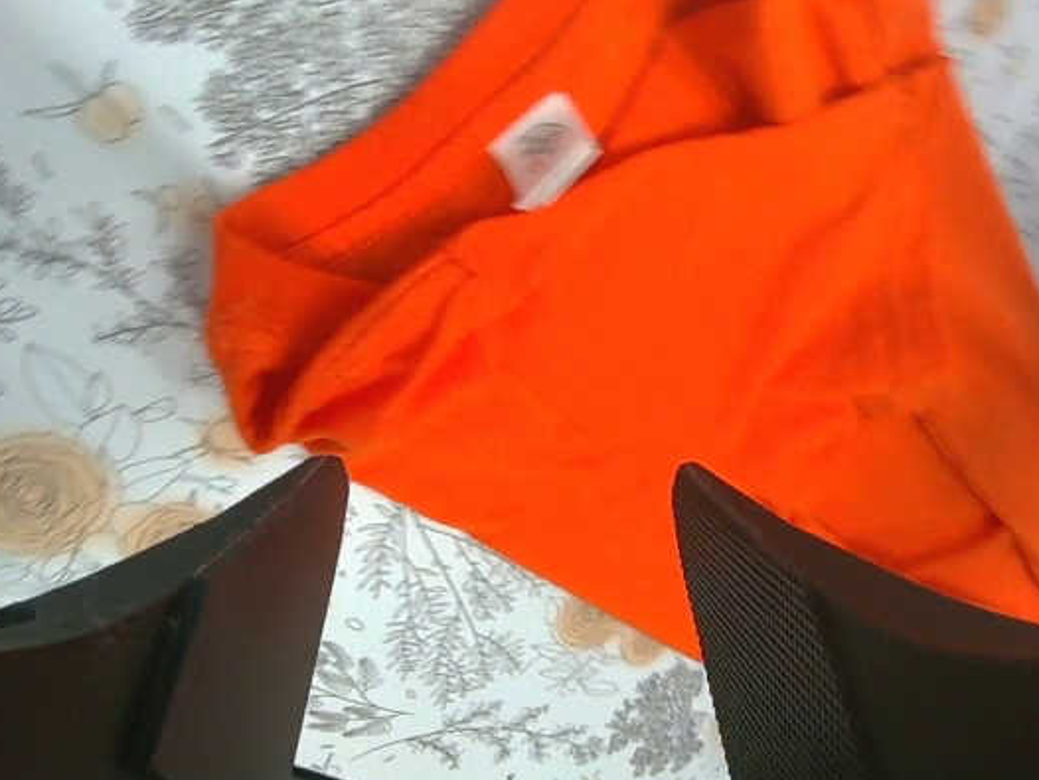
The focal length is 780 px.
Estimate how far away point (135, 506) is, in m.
0.224
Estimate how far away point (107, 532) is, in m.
0.224
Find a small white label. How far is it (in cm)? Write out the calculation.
Location: (550, 147)
Edges: (510, 179), (583, 121)
Size in pixels = √((583 − 510)² + (179 − 121)²) = 93 px
Actual size ≈ 2.7 cm
Depth = focal length × actual size ÷ size in pixels = 780 × 2.7 ÷ 93 = 22.6 cm
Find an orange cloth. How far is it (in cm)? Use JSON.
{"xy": [783, 295], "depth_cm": 28.4}
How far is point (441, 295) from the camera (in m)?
0.210
